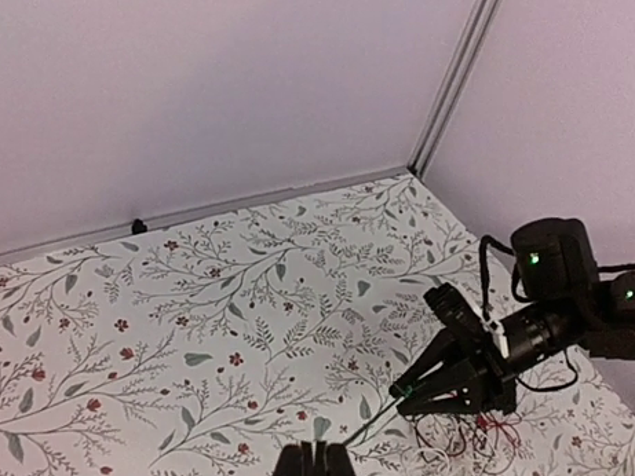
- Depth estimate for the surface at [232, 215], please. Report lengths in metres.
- 0.695 metres
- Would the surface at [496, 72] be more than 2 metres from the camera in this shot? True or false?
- false
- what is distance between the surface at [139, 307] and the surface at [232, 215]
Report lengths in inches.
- 8.4 inches
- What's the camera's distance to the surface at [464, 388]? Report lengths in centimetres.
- 39.5 centimetres
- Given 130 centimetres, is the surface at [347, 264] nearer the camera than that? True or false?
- true
